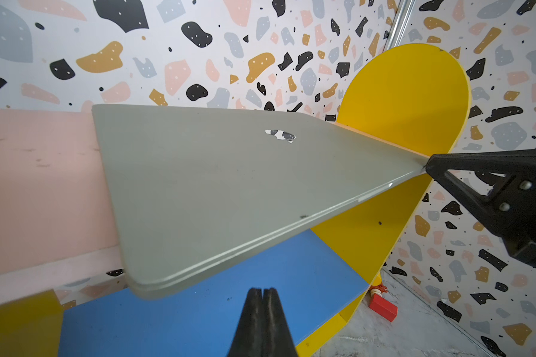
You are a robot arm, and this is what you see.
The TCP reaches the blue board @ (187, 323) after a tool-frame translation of 4.5 in to the left, 8.7 in down and 4.7 in forward.
